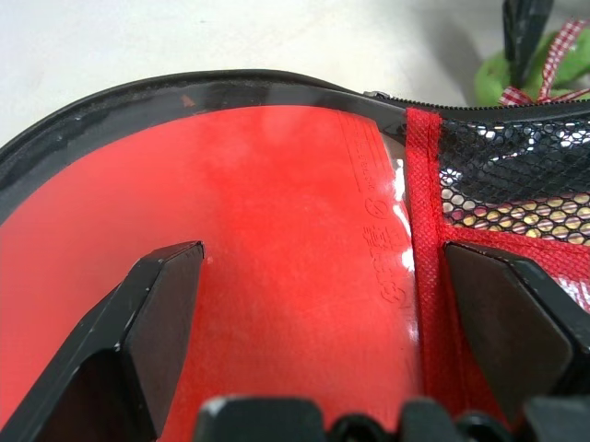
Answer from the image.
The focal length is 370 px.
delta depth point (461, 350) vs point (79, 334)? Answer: around 1.3 inches
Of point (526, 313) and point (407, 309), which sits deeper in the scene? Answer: point (407, 309)
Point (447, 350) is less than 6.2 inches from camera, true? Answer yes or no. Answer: yes
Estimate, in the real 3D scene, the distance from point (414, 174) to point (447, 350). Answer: around 2.1 inches
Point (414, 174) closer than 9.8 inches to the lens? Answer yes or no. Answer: yes
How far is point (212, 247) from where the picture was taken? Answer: around 4.3 inches
